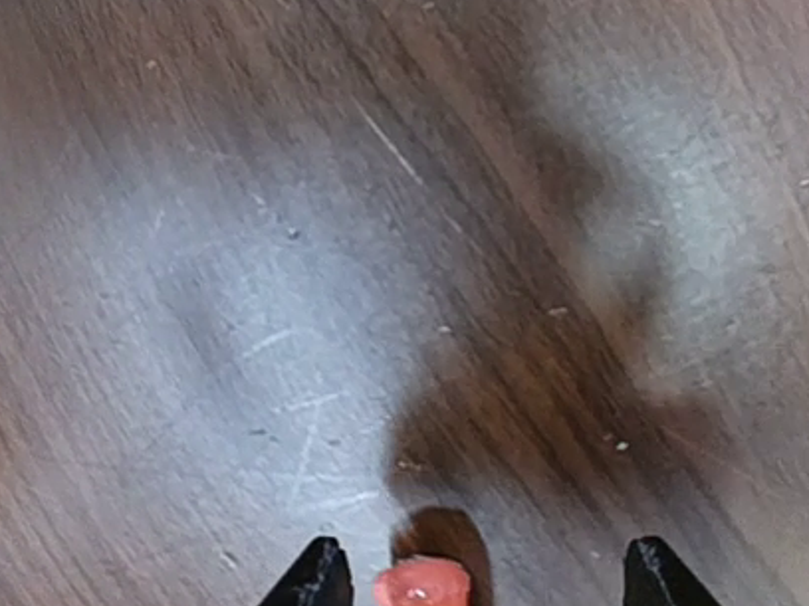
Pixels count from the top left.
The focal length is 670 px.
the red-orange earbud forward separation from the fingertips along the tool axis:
5 mm
